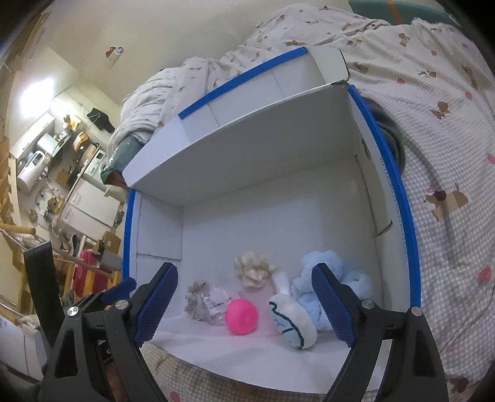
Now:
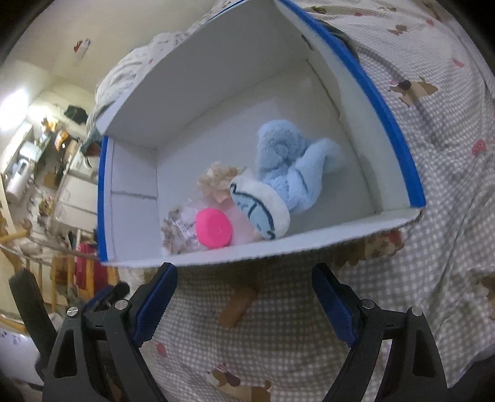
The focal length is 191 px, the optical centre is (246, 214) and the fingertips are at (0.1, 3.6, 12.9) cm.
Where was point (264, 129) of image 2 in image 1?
[310, 258]
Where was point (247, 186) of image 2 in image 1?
[286, 309]
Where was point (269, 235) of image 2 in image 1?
[297, 347]
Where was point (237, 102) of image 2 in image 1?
[278, 188]
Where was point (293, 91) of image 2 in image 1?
[337, 194]
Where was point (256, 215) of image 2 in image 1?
[290, 335]
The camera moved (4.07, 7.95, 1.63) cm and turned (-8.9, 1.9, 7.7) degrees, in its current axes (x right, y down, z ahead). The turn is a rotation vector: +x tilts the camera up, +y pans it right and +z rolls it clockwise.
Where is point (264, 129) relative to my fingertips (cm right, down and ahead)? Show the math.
In image 1: (310, 258)
Lens distortion: too large to triangulate
Depth by eye ≈ 15.0 cm
Right of the camera ≈ 1.6 cm
Down from the camera ≈ -7.3 cm
Offset = (right, down, depth) - fingertips = (1.6, -7.3, 15.0) - (0.1, 3.6, 12.9) = (1.5, -10.9, 2.1) cm
Is that point where the fingertips would close? no
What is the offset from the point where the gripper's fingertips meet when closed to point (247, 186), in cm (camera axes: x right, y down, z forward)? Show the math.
In image 1: (286, 309)
Lens distortion: too large to triangulate
Depth by eye ≈ 15.4 cm
Right of the camera = (x - centre x) * depth / focal length = (247 - 246) * 15.4 / 191 = 0.1 cm
Down from the camera = (y - centre y) * depth / focal length = (186 - 214) * 15.4 / 191 = -2.3 cm
Offset = (right, down, depth) - fingertips = (0.1, -2.3, 15.4) - (0.1, 3.6, 12.9) = (0.0, -5.9, 2.5) cm
Is that point where the fingertips would close? no
